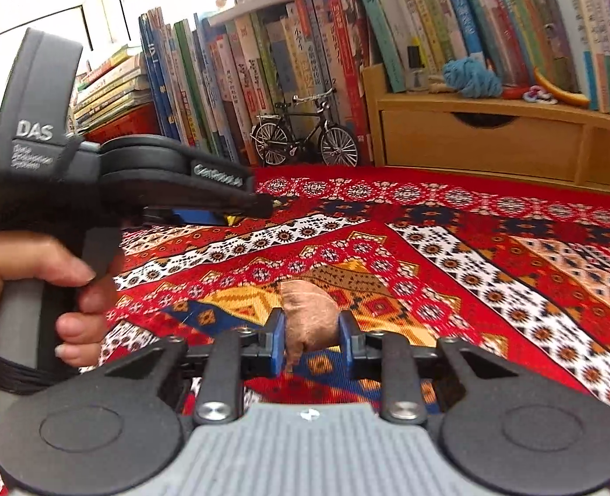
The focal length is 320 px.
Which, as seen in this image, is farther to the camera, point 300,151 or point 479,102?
point 300,151

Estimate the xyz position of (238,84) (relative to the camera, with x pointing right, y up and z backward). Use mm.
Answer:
(-97, 235, -428)

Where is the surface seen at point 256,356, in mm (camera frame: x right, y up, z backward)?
(-15, -33, -95)

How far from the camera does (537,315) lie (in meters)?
0.17

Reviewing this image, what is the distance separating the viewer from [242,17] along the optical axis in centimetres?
36.2

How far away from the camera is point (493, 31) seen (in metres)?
0.27

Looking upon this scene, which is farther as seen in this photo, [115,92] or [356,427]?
[115,92]

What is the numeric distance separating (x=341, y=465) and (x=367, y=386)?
0.425ft

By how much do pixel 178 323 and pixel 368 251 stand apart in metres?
0.16

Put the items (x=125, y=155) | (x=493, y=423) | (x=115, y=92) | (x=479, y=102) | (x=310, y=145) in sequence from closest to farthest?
1. (x=493, y=423)
2. (x=125, y=155)
3. (x=479, y=102)
4. (x=310, y=145)
5. (x=115, y=92)

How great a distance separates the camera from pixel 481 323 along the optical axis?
178 millimetres

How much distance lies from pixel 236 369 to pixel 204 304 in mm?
182

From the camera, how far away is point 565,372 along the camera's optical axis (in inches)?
5.18

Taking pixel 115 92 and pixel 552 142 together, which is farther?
pixel 115 92

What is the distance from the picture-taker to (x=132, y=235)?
0.38m

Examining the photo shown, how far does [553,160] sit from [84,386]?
0.40 meters

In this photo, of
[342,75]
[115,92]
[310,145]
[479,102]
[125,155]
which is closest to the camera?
[125,155]

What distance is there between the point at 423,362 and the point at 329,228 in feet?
0.73

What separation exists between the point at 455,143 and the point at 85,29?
977 mm

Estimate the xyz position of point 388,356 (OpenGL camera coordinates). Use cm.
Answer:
(2.2, -2.9, -8.4)

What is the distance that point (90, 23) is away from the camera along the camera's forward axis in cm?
60.8

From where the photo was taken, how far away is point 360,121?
0.36 m

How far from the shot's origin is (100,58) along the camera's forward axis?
2.076ft
